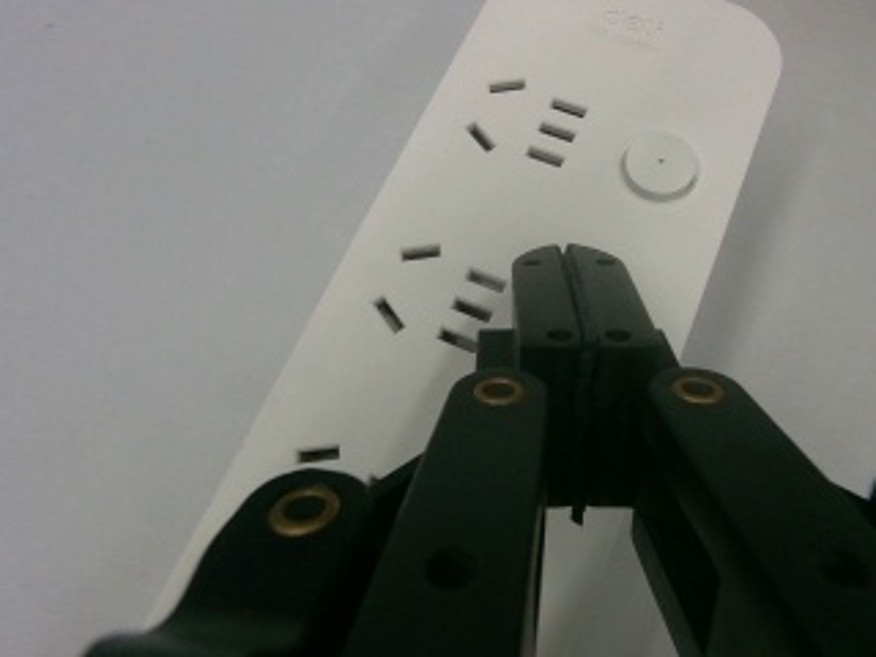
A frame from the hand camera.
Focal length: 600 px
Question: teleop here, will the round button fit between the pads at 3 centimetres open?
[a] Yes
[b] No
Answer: a

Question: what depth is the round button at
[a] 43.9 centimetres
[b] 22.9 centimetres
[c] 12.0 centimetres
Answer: c

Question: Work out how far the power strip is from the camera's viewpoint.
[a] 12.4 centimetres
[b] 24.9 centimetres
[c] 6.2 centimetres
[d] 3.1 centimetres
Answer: a

